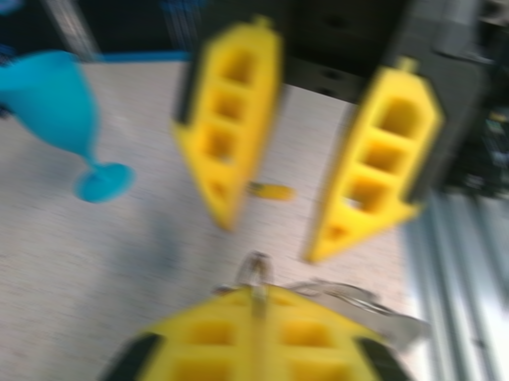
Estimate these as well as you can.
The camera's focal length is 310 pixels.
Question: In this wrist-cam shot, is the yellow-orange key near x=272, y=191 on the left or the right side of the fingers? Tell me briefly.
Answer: In this image, the yellow-orange key near x=272, y=191 sits on the gripper's right.

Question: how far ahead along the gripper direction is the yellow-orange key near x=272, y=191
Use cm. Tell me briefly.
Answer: The approach-axis offset between the TCP and the yellow-orange key near x=272, y=191 is 27 centimeters.

